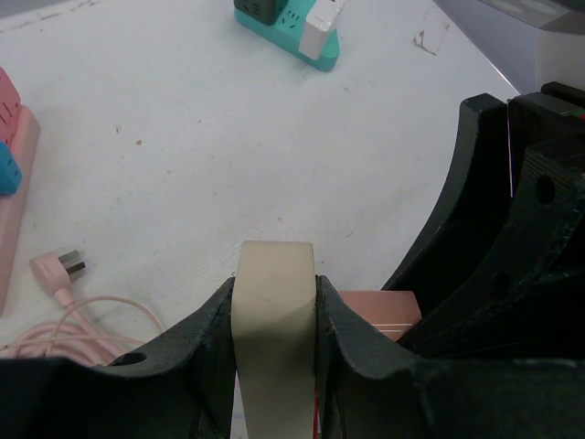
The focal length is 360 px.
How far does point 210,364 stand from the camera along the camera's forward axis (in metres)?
0.07

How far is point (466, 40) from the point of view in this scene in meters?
0.58

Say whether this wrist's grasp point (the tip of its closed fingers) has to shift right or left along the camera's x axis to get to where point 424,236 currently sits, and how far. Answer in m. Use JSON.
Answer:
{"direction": "right", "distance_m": 0.066}

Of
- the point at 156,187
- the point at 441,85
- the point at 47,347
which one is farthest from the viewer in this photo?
the point at 441,85

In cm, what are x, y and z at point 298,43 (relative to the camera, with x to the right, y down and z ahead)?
(0.0, -22.8, 45.1)

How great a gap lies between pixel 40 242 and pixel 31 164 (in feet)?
0.27

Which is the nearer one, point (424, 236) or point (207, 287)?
point (424, 236)

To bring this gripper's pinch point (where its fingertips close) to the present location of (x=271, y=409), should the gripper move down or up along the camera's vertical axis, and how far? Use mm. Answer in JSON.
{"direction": "down", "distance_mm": 53}

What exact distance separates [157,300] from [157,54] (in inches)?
11.60

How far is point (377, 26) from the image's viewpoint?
538 millimetres

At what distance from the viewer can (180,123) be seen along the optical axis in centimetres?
40.4

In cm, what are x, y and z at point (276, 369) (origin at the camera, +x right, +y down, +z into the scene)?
(-0.8, 5.4, 13.0)

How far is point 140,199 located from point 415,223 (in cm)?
31.4

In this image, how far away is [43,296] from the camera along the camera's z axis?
314 mm

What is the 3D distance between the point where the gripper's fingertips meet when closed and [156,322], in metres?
0.23

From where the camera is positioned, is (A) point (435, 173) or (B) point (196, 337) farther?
(A) point (435, 173)

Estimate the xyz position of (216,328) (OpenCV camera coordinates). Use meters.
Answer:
(-0.021, 0.028, 0.093)

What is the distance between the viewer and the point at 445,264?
0.529ft

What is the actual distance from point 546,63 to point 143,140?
0.37 meters

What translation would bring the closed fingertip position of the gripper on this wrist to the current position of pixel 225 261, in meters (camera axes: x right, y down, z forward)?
(-0.066, 0.015, 0.216)

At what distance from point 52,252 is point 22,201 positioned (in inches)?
2.76

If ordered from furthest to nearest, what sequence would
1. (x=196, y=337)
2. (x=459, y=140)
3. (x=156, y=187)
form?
(x=156, y=187) → (x=459, y=140) → (x=196, y=337)

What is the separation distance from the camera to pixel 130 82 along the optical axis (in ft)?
1.33

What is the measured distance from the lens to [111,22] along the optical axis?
42.7 cm

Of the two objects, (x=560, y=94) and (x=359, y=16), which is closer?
(x=560, y=94)

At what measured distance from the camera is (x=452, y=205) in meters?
0.15

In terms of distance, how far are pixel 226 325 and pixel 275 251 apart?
4.6 centimetres
